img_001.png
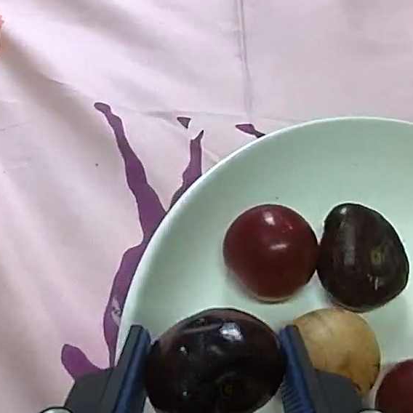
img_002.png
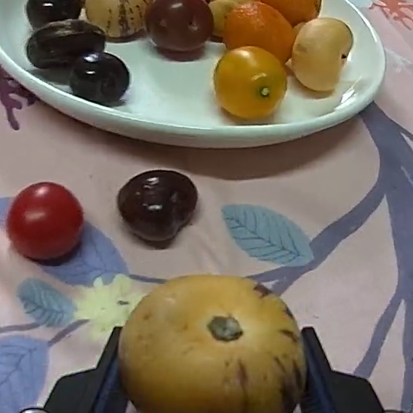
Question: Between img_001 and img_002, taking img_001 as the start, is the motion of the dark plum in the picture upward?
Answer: yes

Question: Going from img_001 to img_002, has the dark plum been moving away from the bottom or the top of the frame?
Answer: the bottom

